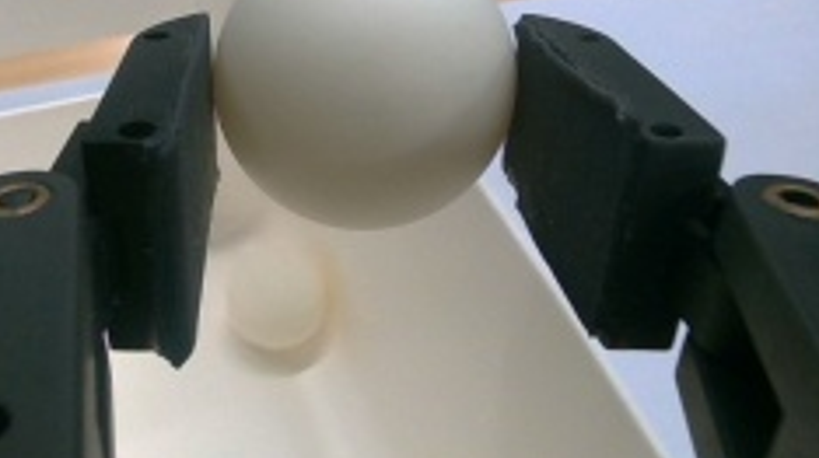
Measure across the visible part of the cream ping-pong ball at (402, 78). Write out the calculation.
Real span ≈ 4.1 cm
Edges: (215, 78), (512, 78)
Span in the image = 512 - 215 = 297 px
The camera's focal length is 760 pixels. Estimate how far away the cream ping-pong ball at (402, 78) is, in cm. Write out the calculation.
Depth = focal length · real span / span in the image = 760 · 4.1 / 297 = 10.5 cm
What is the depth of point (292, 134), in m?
0.101
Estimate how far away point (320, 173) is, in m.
0.102
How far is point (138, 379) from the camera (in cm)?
29.5
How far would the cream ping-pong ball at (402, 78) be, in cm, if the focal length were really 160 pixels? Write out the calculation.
Depth = focal length · real span / span in the image = 160 · 4.1 / 297 = 2.2 cm
